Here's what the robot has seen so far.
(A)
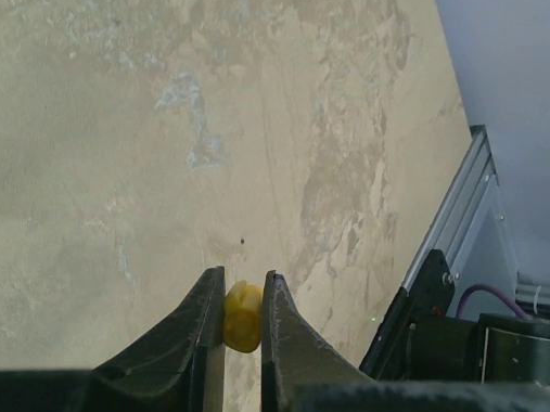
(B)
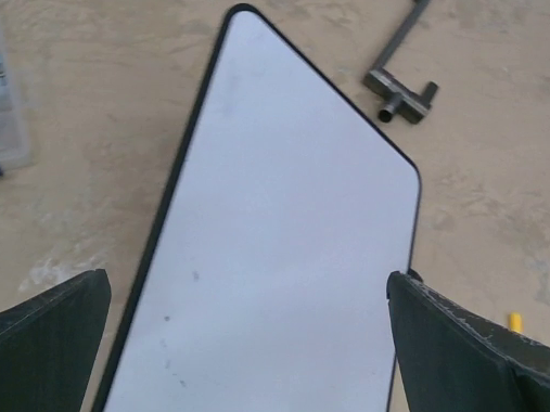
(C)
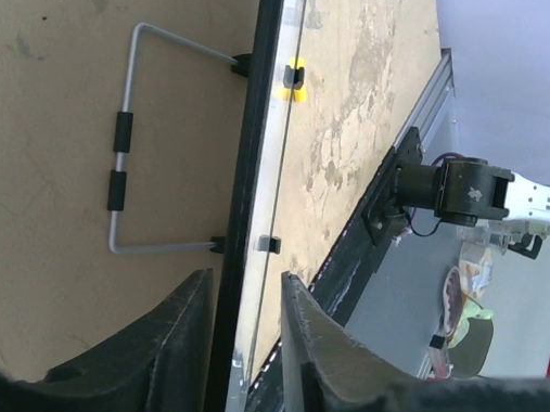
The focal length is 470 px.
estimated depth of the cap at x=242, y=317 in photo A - 12.4 centimetres.
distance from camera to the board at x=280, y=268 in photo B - 34.2 centimetres.
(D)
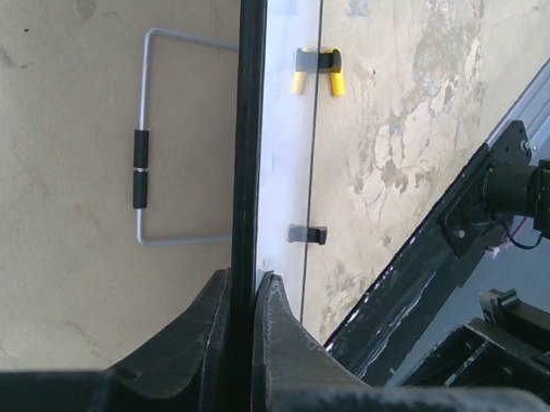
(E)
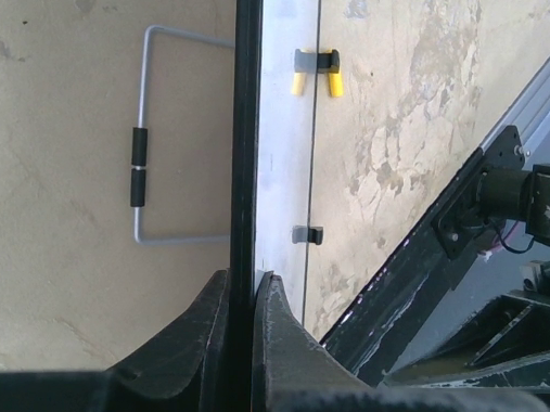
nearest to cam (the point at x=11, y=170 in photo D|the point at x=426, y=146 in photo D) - The point at x=11, y=170 in photo D.
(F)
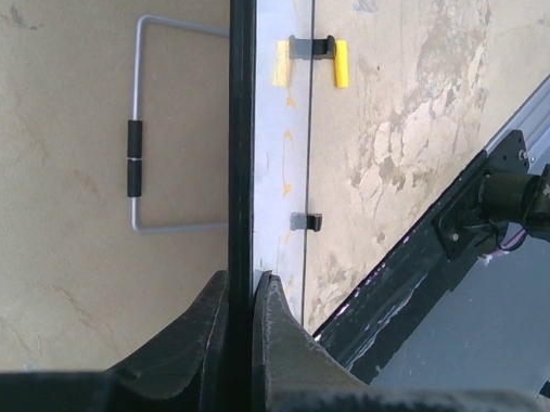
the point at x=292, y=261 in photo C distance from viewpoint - 50.3 centimetres.
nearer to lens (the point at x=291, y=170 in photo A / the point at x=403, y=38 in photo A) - The point at x=291, y=170 in photo A.
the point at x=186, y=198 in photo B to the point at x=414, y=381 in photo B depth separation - 16.2 centimetres.
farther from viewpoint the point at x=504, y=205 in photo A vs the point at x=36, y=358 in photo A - The point at x=504, y=205 in photo A.
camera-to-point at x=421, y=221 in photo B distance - 54.2 centimetres.
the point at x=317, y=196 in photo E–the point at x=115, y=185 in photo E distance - 19.2 centimetres.
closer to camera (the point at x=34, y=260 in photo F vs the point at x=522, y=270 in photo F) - The point at x=34, y=260 in photo F.
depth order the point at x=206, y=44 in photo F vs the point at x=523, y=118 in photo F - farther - The point at x=523, y=118 in photo F.
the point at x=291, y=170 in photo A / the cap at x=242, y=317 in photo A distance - 21.5 centimetres.
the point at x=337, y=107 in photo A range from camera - 37.1 centimetres.
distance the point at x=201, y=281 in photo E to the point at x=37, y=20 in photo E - 21.7 centimetres.
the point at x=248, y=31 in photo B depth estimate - 33.1 centimetres.
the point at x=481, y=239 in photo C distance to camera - 104.2 centimetres.
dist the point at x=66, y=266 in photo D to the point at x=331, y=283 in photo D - 25.4 centimetres.
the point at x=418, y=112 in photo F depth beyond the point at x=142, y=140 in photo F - 17.5 centimetres.
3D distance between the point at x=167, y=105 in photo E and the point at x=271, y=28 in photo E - 23.7 centimetres.
